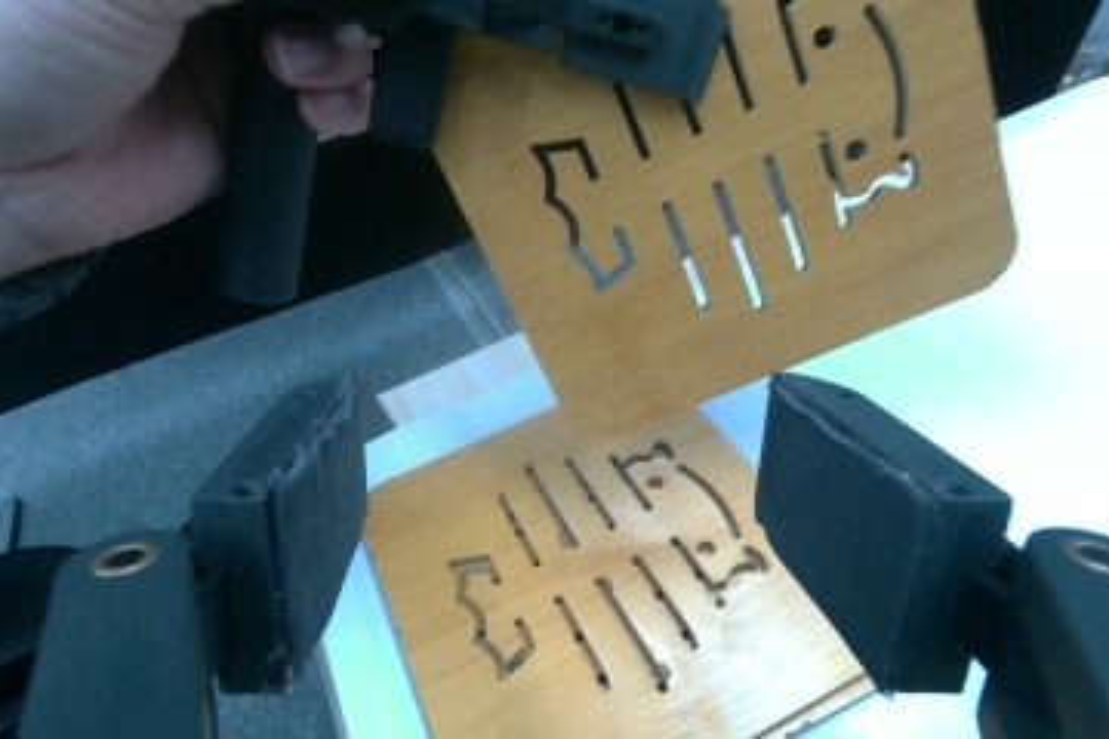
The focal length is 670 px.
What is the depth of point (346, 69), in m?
0.176
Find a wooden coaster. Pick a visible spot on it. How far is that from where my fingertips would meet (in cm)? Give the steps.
Where the fingertips would meet: pixel (554, 421), depth: about 11.2 cm
Wooden coaster: pixel (722, 235), depth: about 19.5 cm
Ahead = object depth - fingertip depth = 19.5 - 11.2 = 8.3 cm
Right of the fingertips: about 5.6 cm
Down from the fingertips: about -4.8 cm
Distance = sqrt(ahead^2 + right^2 + down^2) = sqrt(8.3^2 + 5.6^2 + (-4.8)^2) = 11.1 cm
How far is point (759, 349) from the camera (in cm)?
20.9
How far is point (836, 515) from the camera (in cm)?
8.1
